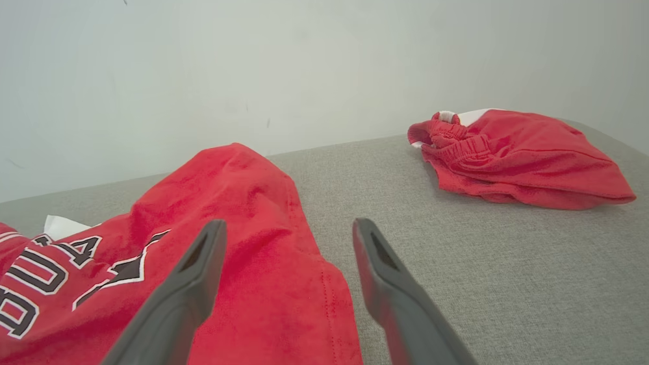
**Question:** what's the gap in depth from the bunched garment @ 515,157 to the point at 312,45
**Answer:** By about 10.7in.

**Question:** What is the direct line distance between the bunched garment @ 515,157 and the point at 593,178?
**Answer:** My estimate is 2.3in.

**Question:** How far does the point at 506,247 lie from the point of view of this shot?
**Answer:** It's about 9.4in away.

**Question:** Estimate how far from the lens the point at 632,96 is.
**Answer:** Approximately 23.5in.

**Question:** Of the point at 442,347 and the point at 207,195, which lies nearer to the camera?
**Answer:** The point at 442,347 is closer to the camera.

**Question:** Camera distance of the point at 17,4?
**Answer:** Roughly 18.8in from the viewpoint.

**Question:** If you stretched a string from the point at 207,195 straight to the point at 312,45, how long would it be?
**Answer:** Somewhere around 14.4in.

